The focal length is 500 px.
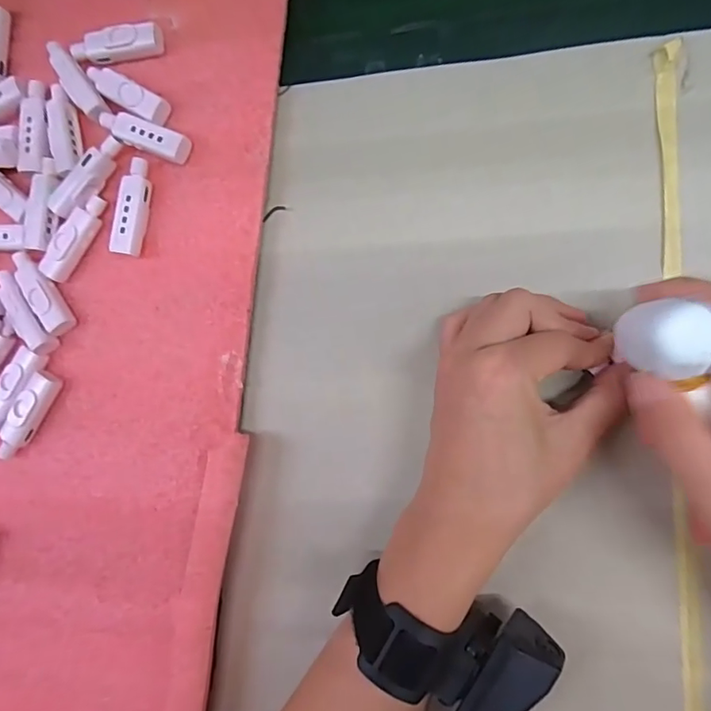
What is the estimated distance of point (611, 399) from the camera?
9.17 inches

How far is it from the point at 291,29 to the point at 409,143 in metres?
0.10

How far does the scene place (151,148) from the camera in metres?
0.29

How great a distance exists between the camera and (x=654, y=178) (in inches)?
10.30

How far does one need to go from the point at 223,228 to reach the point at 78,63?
139 millimetres

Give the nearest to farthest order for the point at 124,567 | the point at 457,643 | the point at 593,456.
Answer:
the point at 457,643 → the point at 593,456 → the point at 124,567

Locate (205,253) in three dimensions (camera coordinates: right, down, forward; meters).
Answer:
(-0.087, -0.060, 0.290)

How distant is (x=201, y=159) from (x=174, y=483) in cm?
18.9

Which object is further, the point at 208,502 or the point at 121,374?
the point at 121,374

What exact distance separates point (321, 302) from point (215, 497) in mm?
123

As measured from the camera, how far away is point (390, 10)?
30.0 centimetres

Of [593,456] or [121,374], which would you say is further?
[121,374]

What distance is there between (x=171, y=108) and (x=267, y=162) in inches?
2.64

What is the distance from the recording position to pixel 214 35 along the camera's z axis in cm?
29.9

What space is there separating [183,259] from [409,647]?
0.24 meters

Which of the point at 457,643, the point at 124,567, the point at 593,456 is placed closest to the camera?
the point at 457,643

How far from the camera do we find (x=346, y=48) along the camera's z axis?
299 millimetres

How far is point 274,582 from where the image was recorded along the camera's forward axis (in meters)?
0.28

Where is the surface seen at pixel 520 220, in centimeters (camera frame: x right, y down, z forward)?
(9.2, -7.5, 27.7)

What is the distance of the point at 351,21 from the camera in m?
0.30

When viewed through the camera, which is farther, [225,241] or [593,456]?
[225,241]

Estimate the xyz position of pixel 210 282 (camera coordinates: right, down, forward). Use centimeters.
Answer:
(-8.4, -4.3, 28.9)

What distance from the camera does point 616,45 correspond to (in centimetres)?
26.5
